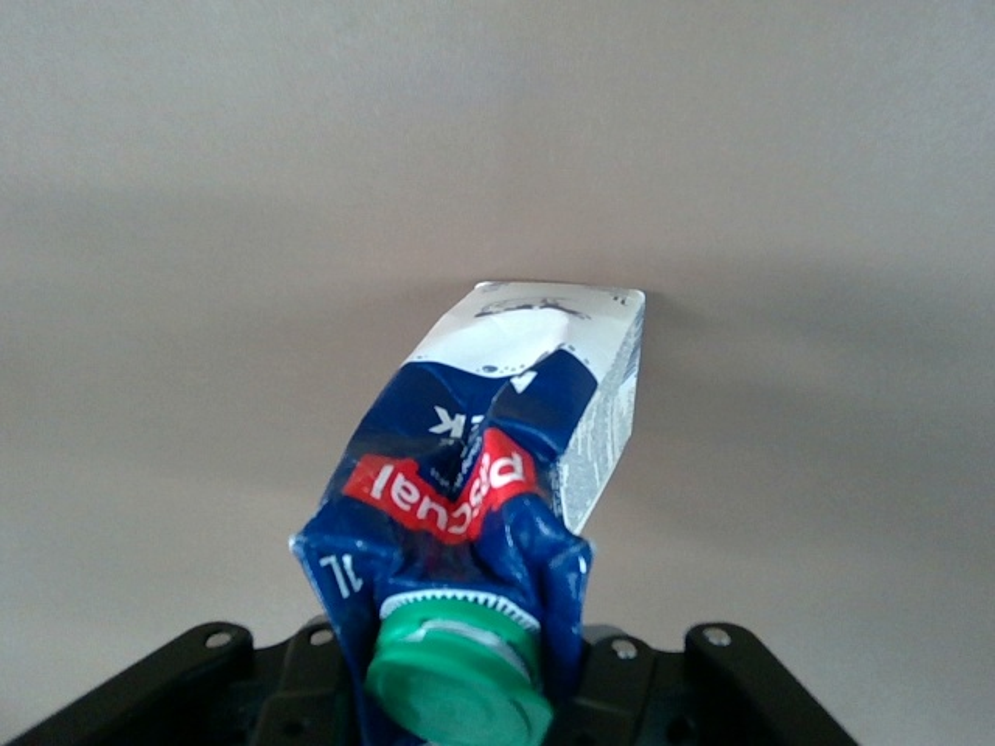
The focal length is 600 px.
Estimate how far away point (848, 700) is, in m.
0.352
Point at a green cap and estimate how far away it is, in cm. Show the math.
Position in the image: (460, 676)
Opposite edges: (367, 672), (538, 672)
Size in the image = 538 − 367 = 171 px
True size ≈ 2.8 cm
Depth = focal length × true size ÷ size in the image = 600 × 2.8 ÷ 171 = 9.8 cm
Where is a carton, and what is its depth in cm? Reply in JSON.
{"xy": [498, 451], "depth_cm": 11.3}
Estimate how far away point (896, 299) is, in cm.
26.5
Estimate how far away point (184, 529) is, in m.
0.357
